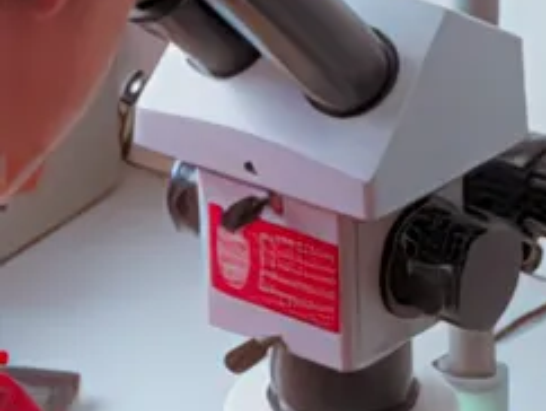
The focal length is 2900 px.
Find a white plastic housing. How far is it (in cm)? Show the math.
Pixel: (371, 145)
Opposite edges: (136, 141), (524, 91)
Apparent size = √((524 − 136)² + (141 − 91)²) = 391 px
True size ≈ 14.9 cm
Depth = focal length × true size / apparent size = 2900 × 14.9 / 391 = 110.5 cm
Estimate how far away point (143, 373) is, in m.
1.623
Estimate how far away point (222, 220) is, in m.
1.149
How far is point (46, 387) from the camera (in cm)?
158.7
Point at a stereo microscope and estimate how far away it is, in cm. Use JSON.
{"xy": [341, 400], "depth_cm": 118.1}
